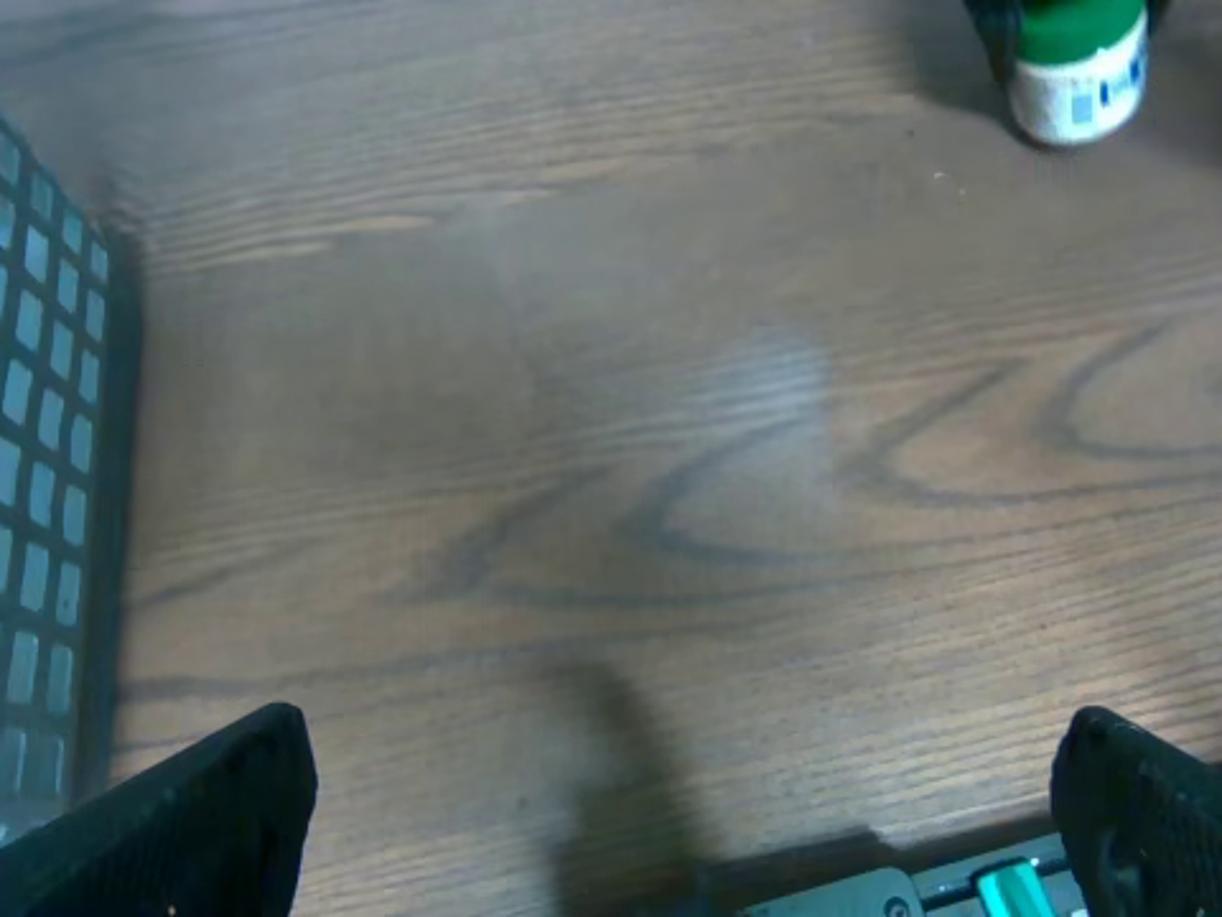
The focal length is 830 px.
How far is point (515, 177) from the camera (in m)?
0.490
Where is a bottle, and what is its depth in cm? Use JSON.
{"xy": [1080, 42], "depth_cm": 40.5}
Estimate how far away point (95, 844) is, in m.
0.063
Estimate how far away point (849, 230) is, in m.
0.464
